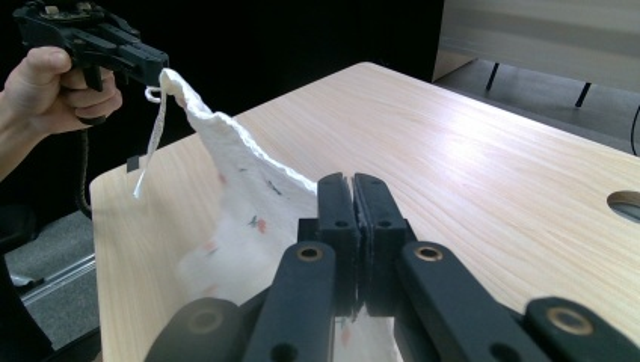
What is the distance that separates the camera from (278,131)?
574mm

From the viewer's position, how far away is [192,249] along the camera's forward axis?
1.293ft

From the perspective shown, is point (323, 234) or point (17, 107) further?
point (17, 107)

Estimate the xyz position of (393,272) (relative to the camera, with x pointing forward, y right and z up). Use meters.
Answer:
(0.076, 0.017, -0.021)

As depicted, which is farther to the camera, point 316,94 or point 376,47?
point 376,47

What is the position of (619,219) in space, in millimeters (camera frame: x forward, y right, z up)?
(327, 302, -39)

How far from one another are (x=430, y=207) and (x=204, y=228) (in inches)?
11.07

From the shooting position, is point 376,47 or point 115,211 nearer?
point 115,211

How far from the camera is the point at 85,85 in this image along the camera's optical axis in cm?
30.7

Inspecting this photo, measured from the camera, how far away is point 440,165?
436 millimetres

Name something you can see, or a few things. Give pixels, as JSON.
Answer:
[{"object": "white tag", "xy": [151, 148]}, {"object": "cloth", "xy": [242, 196]}]

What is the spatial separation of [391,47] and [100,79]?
4.181 ft

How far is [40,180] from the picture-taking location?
1346 millimetres

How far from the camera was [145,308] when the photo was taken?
1.122 feet

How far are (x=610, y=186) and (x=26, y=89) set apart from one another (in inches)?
23.57

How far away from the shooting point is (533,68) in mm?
1427

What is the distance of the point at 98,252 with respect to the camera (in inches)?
16.53

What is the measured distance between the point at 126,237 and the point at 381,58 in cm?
122.5
